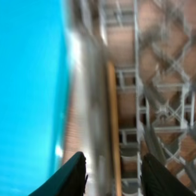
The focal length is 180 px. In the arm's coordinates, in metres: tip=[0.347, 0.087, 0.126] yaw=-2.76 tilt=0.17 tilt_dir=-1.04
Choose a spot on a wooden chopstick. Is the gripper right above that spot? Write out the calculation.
Wooden chopstick: at (112, 109)
Spot straight below the gripper: (115, 101)
Gap right in the picture ≈ -0.003 m
Gap up in the picture ≈ -0.008 m
Picture right, in the arm's axes = (cos(yaw), sin(yaw)) = (cos(-2.76), sin(-2.76)) = (-0.928, -0.372)
Picture up, in the arm's axes = (-sin(yaw), cos(yaw)) = (0.372, -0.928)
Move = gap right × picture right + gap up × picture up = -0.003 × (-0.928, -0.372) + (-0.008) × (0.372, -0.928) = (0.000, 0.009) m
Goal = tip + move = (0.347, 0.087) + (0.000, 0.009) = (0.347, 0.096) m
Distance to move = √(0.000² + 0.009²) = 0.009 m
Lined up (within 0.02 m)? 0.009 < 0.02, so yes
